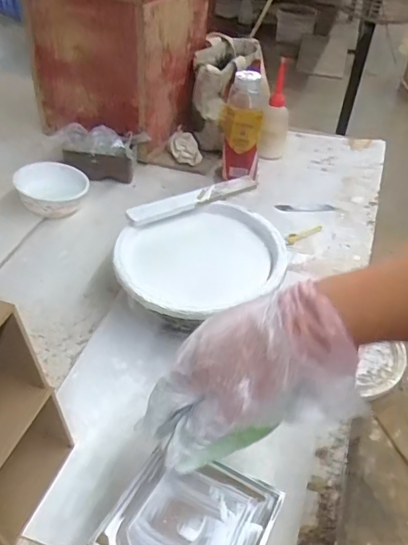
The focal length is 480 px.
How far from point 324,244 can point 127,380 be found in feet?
1.346

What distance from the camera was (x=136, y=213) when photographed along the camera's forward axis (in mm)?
667

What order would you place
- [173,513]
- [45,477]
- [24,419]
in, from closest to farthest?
[173,513] → [24,419] → [45,477]

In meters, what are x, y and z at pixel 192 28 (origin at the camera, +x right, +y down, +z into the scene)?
(-0.021, -0.467, 0.956)

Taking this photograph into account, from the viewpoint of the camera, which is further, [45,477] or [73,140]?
[73,140]

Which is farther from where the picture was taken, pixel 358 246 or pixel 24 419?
pixel 358 246

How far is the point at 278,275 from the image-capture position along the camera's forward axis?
0.586 m

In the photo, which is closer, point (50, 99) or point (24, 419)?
point (24, 419)

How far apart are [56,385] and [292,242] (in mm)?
436

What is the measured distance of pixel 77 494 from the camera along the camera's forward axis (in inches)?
18.52

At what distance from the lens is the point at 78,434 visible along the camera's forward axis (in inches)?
20.26

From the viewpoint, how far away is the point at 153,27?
2.737 ft

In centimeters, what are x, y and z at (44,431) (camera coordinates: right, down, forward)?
(-16.2, 16.1, 47.7)

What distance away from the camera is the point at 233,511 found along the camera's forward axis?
36.1cm

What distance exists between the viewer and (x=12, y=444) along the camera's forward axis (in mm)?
396

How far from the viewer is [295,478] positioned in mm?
487

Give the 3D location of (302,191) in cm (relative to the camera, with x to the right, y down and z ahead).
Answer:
(18.6, -15.2, 90.6)

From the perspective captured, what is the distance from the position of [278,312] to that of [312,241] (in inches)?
20.04

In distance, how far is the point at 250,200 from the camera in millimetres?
876

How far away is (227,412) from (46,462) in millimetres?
263

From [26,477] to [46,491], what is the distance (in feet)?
0.084

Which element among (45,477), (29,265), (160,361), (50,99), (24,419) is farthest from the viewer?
(50,99)

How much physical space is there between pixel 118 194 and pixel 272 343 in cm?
64.2
